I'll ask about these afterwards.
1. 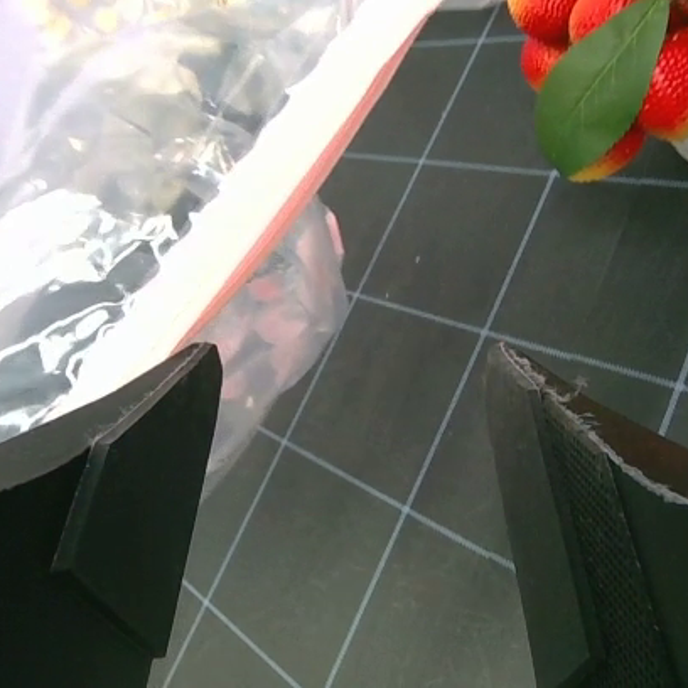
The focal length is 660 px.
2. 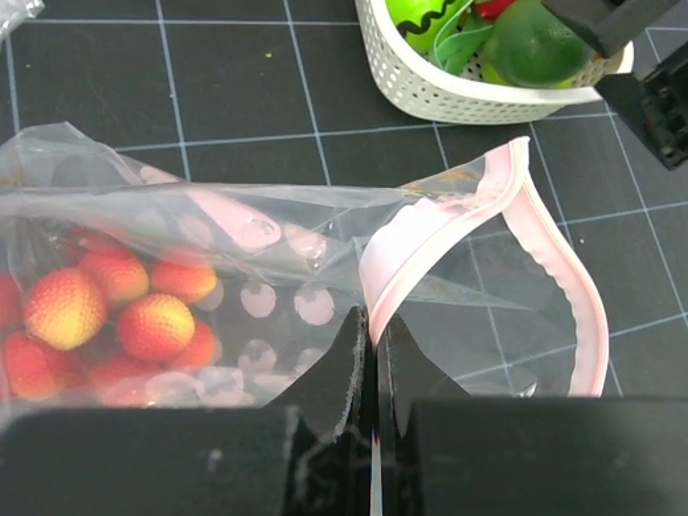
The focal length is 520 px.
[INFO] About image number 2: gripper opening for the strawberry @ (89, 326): 4.5 centimeters
